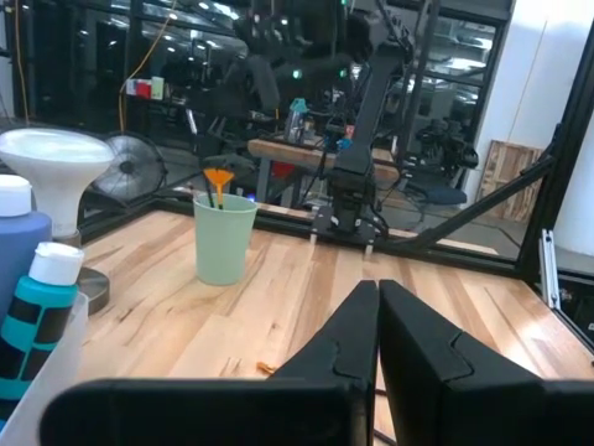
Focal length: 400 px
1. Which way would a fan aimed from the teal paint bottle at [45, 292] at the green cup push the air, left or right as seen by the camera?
right
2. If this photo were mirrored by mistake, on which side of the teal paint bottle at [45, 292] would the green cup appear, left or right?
left
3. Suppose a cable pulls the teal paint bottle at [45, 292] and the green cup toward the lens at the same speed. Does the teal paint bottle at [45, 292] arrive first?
yes
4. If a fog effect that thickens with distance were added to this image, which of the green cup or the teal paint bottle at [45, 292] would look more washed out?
the green cup
